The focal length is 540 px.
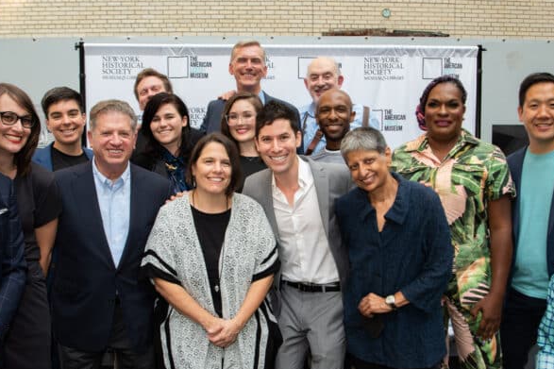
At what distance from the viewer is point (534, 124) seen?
9.51ft

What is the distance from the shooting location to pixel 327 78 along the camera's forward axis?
4317mm

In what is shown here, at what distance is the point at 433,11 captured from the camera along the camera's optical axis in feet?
31.1

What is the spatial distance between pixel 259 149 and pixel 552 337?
175 centimetres

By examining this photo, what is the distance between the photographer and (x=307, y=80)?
178 inches

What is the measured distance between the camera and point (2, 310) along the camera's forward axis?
94.8 inches

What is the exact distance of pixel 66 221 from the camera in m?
2.80

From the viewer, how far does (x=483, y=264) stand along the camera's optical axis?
282 cm

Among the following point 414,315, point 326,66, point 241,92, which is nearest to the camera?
point 414,315

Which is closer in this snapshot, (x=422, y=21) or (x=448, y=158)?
(x=448, y=158)

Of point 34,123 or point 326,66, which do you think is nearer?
point 34,123

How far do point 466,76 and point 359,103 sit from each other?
1214 mm

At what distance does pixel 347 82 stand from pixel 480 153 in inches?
124

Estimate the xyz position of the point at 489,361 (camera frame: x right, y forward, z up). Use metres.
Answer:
(1.12, 2.84, -0.94)

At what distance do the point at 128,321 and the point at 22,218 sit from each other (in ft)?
2.38

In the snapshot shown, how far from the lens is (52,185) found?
9.12 ft

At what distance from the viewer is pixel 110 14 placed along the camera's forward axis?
9.18m

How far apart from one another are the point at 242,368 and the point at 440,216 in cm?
122

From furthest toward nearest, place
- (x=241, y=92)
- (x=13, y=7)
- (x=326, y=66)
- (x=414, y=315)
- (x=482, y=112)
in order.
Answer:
(x=13, y=7) → (x=482, y=112) → (x=326, y=66) → (x=241, y=92) → (x=414, y=315)

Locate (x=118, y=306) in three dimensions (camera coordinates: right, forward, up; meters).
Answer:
(-0.82, 2.81, -0.63)

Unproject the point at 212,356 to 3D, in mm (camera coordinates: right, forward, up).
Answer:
(-312, 2638, -836)

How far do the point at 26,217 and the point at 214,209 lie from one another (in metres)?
0.90

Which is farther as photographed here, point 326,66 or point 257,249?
point 326,66
